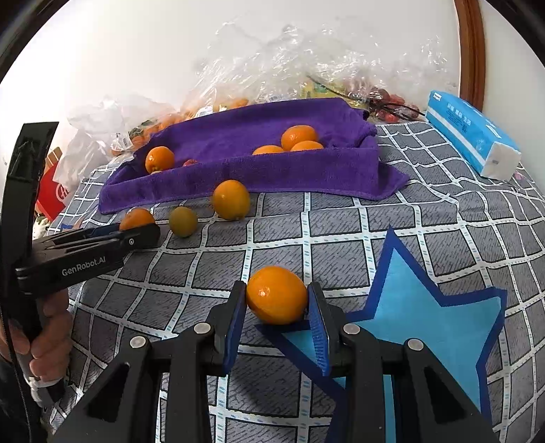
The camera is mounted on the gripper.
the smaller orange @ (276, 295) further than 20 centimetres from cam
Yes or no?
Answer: No
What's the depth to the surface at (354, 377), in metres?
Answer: About 0.048 metres
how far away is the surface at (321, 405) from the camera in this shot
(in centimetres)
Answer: About 7.5 centimetres
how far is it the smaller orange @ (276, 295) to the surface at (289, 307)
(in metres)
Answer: About 0.009 metres
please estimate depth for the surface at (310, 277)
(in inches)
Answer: About 5.3 inches
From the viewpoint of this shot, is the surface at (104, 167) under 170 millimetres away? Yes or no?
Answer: No
